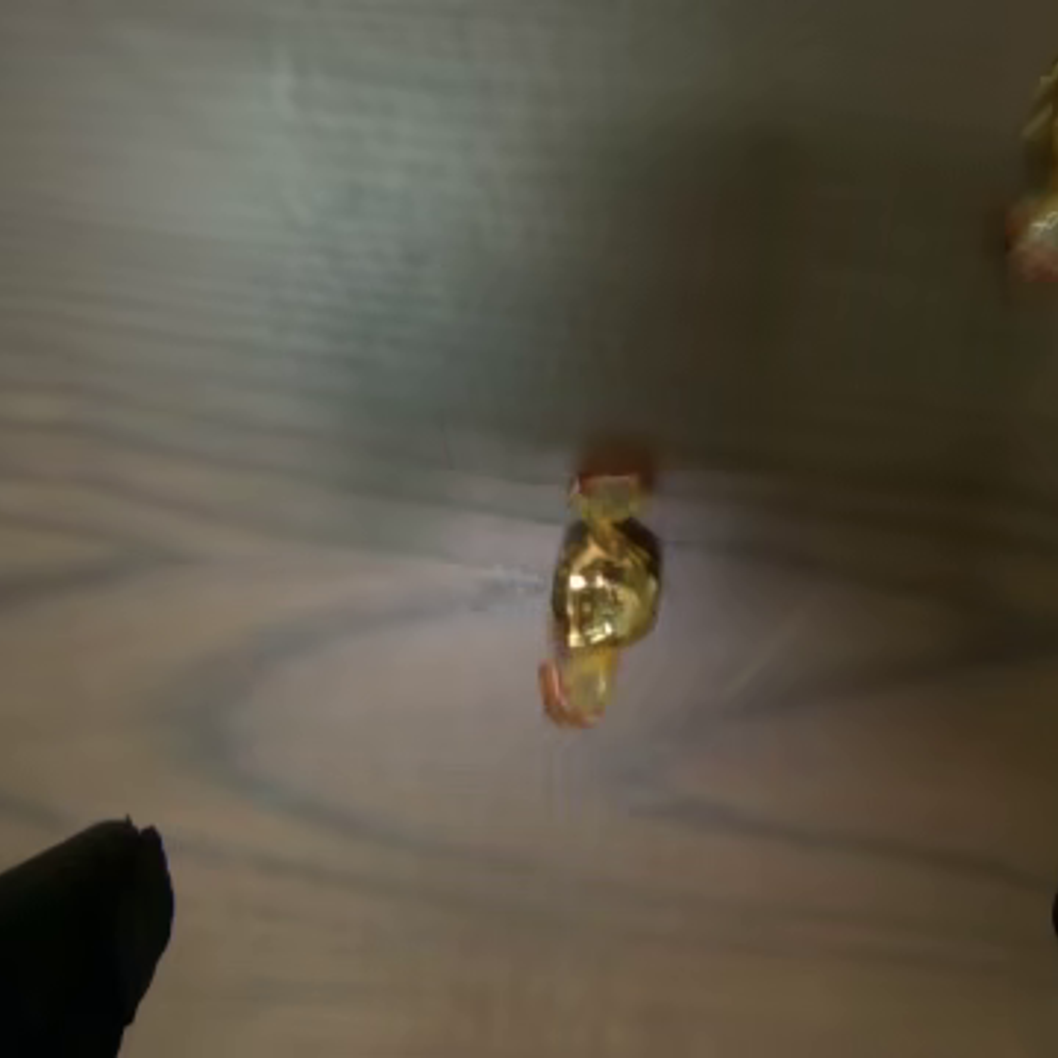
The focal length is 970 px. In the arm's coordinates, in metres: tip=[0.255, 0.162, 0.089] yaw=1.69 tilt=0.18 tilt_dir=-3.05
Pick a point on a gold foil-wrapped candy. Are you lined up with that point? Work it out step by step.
Gold foil-wrapped candy: pixel (603, 589)
Where the gripper would land: (630, 547)
Offset right in the picture ~ -0.006 m
Offset up in the picture ~ -0.008 m
Picture right, in the arm's axes = (cos(yaw), sin(yaw)) = (cos(1.69), sin(1.69)) = (-0.119, 0.993)
Picture up, in the arm's axes = (-sin(yaw), cos(yaw)) = (-0.993, -0.119)
Move = offset right * picture right + offset up * picture up = -0.006 * (-0.119, 0.993) + (-0.008) * (-0.993, -0.119) = (0.009, -0.005) m
New position = tip + move = (0.255, 0.162) + (0.009, -0.005) = (0.264, 0.157) m
Length of the move = sqrt(0.009**2 + (-0.005)**2) = 0.010 m
Lined up (within 0.02 m)? 0.010 < 0.02, so yes
